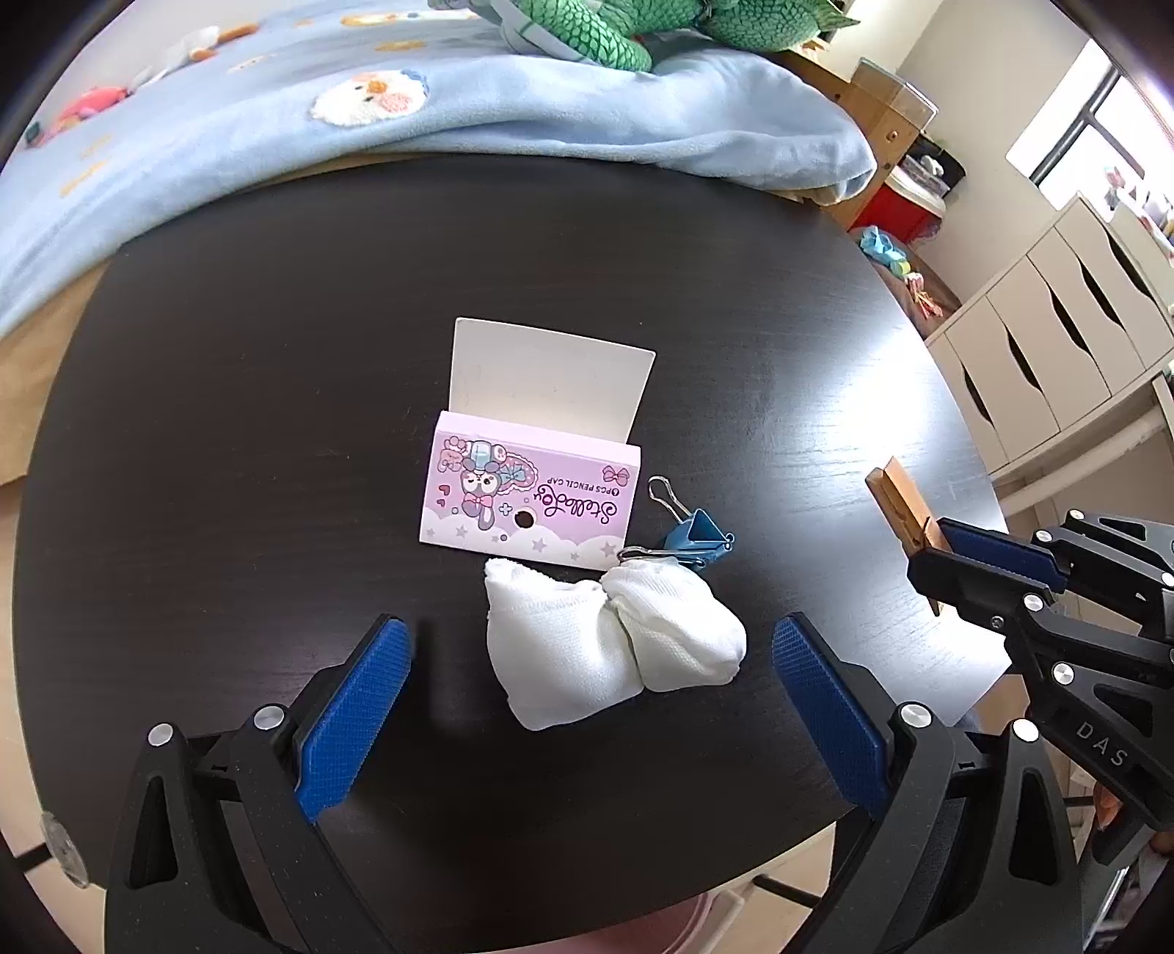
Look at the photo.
Which horizontal direction in the camera image points from the clothespin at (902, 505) toward the white tissue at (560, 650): left or right?
[A] right
[B] left
B
In which direction, left or right, would the clothespin travel across the frame if it were brought toward the middle?
[A] right
[B] left
B
If you pan a magnifier upward starting at the photo's bottom edge, which of the white tissue or the clothespin does it pass over first?
[A] the clothespin
[B] the white tissue
B
